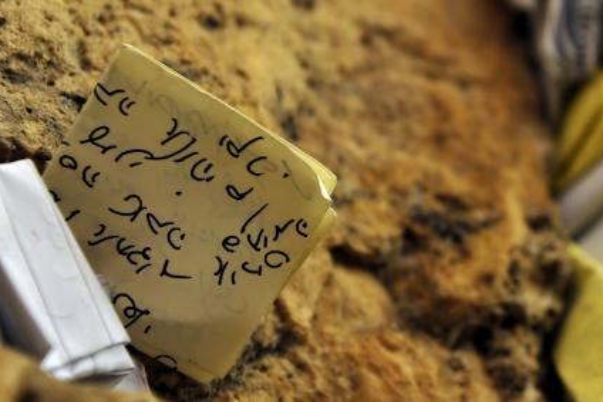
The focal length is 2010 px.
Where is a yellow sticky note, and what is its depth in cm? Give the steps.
Pixel: (187, 212)
Opposite edges: (113, 61), (246, 340)
Size in pixels = sqrt((246 - 113)^2 + (340 - 61)^2) = 309 px
Real size: about 6.4 cm
Depth = focal length * real size / size in pixels = 2010 * 6.4 / 309 = 41.6 cm
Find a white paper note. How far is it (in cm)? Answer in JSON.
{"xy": [16, 266], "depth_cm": 38.6}
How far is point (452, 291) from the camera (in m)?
0.50
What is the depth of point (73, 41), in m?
0.46
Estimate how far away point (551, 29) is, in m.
0.60
